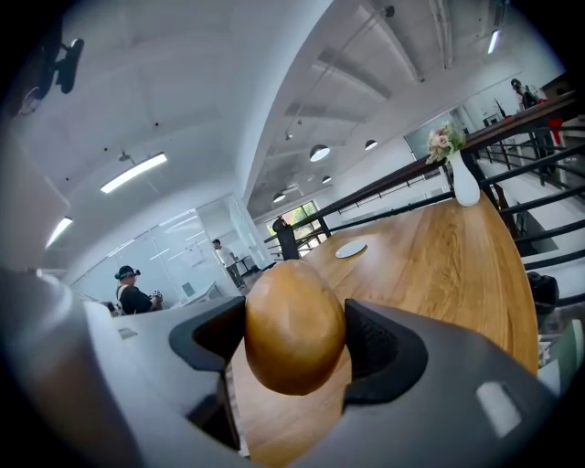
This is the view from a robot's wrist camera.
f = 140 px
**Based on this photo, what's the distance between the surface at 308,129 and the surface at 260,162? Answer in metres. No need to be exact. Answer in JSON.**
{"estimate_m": 3.1}

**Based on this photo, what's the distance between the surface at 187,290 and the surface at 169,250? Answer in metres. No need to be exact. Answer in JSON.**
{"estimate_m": 1.0}

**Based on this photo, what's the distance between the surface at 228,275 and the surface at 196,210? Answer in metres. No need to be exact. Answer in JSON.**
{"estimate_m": 1.7}

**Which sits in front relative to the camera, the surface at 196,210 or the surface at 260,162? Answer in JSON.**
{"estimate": "surface at 260,162"}

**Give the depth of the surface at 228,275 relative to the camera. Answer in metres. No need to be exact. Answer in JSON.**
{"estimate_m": 2.8}

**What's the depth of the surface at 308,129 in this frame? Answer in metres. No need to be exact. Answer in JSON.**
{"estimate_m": 3.9}

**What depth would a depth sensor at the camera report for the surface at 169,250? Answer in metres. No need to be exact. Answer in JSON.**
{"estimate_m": 2.4}

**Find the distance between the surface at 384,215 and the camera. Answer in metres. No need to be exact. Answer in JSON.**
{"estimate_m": 0.9}

